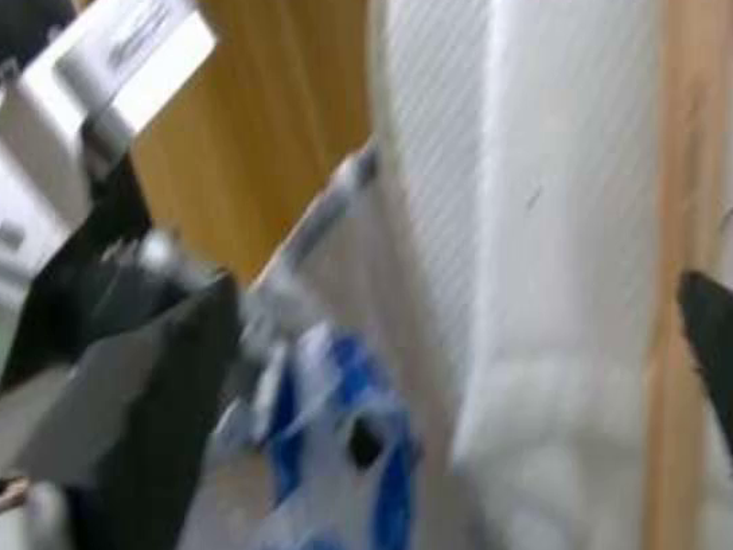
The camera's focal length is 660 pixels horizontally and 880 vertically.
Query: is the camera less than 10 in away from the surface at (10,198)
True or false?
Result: True.
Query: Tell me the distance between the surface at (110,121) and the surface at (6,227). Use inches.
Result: About 1.3 in.
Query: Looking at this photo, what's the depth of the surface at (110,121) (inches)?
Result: About 7.2 in.
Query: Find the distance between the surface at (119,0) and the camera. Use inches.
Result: About 7.0 in.
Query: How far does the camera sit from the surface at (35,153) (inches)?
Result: About 7.1 in.
